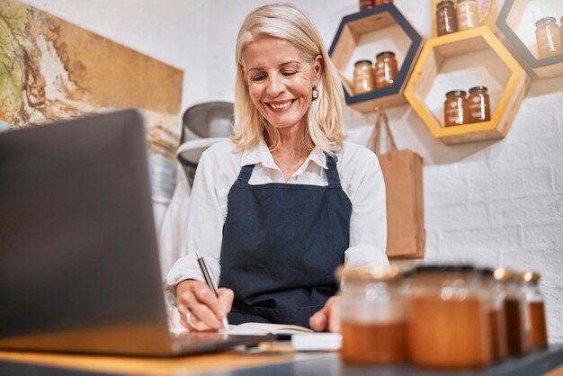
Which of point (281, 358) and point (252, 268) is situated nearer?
point (281, 358)

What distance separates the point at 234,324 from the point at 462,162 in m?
1.42

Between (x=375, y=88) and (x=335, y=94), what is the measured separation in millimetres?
901

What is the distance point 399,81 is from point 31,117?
160 centimetres

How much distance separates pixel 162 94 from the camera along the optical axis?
9.98ft

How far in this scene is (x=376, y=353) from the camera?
0.59 metres

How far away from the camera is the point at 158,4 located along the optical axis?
3141 millimetres

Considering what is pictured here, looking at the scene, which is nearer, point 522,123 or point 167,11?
point 522,123

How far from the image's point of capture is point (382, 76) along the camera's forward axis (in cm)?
252

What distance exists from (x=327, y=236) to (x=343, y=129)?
52.8 inches

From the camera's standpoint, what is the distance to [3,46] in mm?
2326

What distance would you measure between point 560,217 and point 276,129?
1.22m

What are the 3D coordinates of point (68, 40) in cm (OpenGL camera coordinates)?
(-99, 68, -260)

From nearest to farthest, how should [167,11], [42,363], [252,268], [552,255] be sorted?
[42,363]
[252,268]
[552,255]
[167,11]

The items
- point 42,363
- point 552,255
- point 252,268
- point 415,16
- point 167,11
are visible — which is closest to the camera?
point 42,363

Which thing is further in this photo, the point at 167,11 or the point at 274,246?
the point at 167,11

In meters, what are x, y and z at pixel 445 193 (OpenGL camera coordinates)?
(0.71, -0.03, -2.43)

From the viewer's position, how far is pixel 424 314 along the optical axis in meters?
0.57

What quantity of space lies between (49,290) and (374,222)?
39.0 inches

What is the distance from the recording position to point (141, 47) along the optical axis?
9.73ft

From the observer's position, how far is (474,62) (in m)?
2.44

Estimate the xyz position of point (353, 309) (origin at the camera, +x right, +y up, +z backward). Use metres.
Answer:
(0.08, -0.13, -0.61)

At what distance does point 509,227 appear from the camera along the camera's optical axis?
225cm
